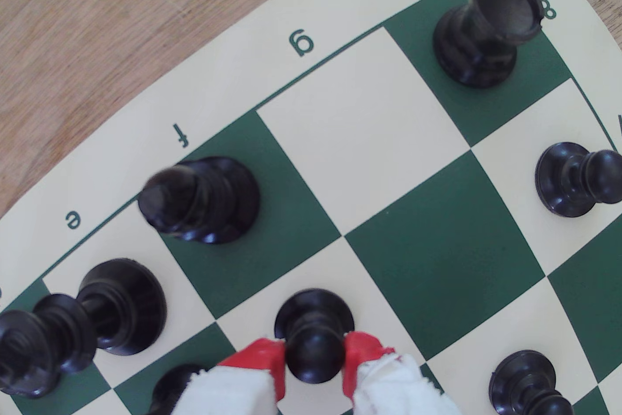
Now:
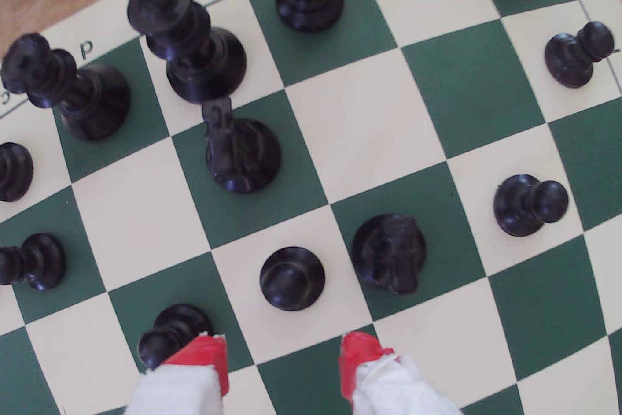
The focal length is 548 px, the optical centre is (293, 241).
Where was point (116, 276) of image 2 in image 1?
out of view
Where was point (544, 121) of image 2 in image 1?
[545, 276]
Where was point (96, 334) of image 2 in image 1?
out of view
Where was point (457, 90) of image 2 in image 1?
[429, 273]
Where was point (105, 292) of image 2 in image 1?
out of view
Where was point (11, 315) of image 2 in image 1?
out of view
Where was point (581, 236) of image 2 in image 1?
[595, 389]
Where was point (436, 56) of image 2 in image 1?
[396, 233]
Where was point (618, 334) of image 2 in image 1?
out of view
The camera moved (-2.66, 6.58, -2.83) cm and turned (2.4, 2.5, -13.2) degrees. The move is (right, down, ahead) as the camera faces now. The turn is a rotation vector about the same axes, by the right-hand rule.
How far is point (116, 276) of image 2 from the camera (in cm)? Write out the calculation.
In image 1: out of view, so can't triangulate
Estimated depth ≈ 16.5 cm
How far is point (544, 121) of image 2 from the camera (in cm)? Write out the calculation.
In image 1: (545, 276)
Lens distortion: too large to triangulate
Estimated depth ≈ 15.3 cm
